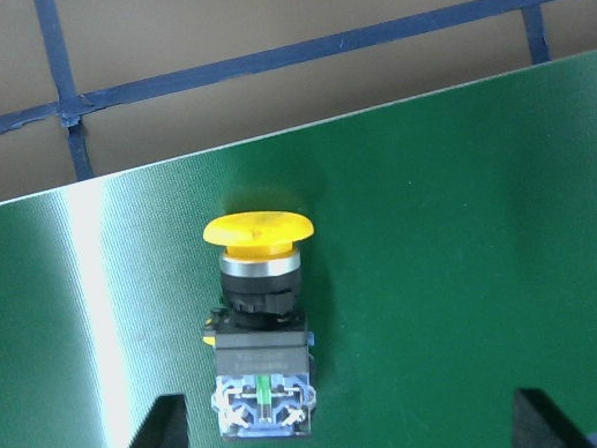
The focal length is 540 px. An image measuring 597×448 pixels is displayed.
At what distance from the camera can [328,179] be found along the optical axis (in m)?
0.211

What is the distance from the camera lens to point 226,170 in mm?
210

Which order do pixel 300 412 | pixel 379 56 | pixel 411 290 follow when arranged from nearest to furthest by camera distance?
pixel 300 412, pixel 411 290, pixel 379 56

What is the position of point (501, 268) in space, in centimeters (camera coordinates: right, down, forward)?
(8.2, 1.8, 21.5)

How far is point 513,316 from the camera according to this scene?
0.216m

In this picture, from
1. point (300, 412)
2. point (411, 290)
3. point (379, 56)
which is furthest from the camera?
point (379, 56)

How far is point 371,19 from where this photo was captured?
273mm

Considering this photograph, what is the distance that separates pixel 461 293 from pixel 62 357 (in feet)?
0.529

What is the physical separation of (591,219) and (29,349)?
0.231m

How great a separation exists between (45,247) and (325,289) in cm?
11.1

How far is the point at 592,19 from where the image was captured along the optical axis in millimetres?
273

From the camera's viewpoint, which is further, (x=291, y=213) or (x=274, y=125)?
(x=274, y=125)

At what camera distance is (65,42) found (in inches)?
10.74

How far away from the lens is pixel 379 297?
216mm

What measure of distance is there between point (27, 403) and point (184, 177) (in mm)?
111

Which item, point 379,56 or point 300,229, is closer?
point 300,229

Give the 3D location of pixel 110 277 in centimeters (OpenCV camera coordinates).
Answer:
(-7.5, 2.1, 21.5)

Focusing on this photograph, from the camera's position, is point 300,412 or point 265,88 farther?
point 265,88

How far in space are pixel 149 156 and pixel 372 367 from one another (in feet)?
0.506

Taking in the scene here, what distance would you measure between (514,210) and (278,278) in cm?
9.8

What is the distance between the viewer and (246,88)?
0.903 ft

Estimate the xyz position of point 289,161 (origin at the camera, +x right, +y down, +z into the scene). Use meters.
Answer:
(-0.004, -0.025, 0.210)

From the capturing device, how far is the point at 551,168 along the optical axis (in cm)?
21.2
